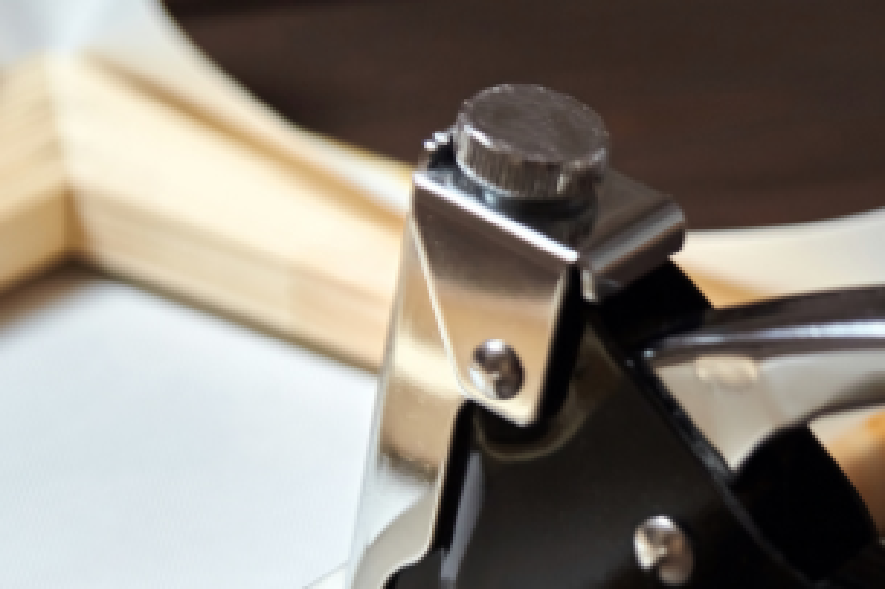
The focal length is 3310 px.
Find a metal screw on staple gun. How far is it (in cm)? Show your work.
Position in the image: (532, 143)
Endpoints: (457, 126), (604, 163)
Span in pixels = √((604 - 457)² + (163 - 126)²) = 152 px
Actual span ≈ 2.0 cm
Depth = focal length · actual span / span in pixels = 3310 · 2.0 / 152 = 43.6 cm
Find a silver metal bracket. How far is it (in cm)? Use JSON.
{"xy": [425, 393], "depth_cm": 44.9}
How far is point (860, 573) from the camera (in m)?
0.424
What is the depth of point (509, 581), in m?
0.453
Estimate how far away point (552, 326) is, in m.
0.432
